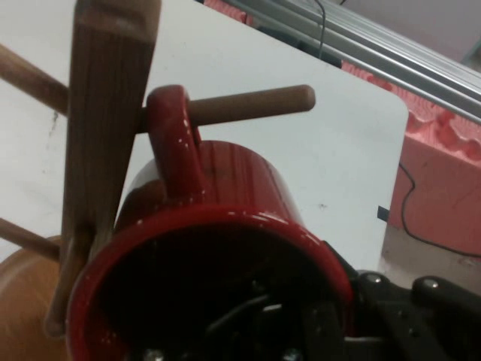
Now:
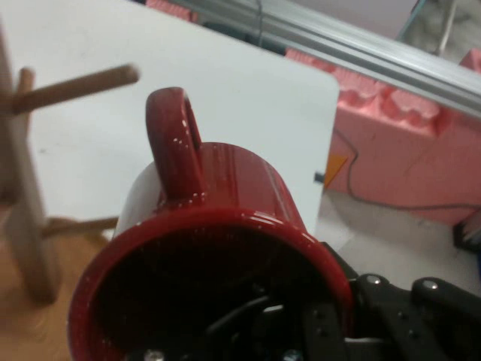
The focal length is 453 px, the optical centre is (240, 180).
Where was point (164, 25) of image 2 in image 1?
[224, 27]
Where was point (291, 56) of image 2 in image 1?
[347, 69]
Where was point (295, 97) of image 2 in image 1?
[360, 119]
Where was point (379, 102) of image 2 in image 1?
[435, 129]
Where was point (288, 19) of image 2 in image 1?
[353, 31]
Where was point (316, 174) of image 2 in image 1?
[380, 209]
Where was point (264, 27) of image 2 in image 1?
[325, 37]
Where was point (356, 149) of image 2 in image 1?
[403, 175]
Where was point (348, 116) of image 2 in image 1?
hidden
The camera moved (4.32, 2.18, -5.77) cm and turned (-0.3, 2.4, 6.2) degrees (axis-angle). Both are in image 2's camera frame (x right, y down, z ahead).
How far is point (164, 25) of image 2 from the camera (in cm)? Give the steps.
Same point in image 1: (224, 27)
Lens distortion: small
Without the rotation = (224, 27) rotated by (0.3, -2.4, -6.2) degrees = (188, 28)
Disparity in x = 188 - 164 = 24 px
Pixels from centre = 188 - 240 = -52 px
Depth = (focal length * move right - pixels from centre * move ahead) / disparity = (453 * 4.32 - (-52) * (-5.77)) / 24 = (1956.96 - 300.04) / 24 = 1656.92 / 24 = 69.0 cm
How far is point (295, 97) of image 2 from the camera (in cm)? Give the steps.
Same point in image 1: (360, 119)
Lens distortion: small
Without the rotation = (360, 119) rotated by (0.3, -2.4, -6.2) degrees = (333, 106)
Disparity in x = 333 - 295 = 38 px
Pixels from centre = 333 - 240 = 93 px
Depth = (focal length * move right - pixels from centre * move ahead) / disparity = (453 * 4.32 - 93 * (-5.77)) / 38 = (1956.96 - (-536.61)) / 38 = 2493.57 / 38 = 65.6 cm
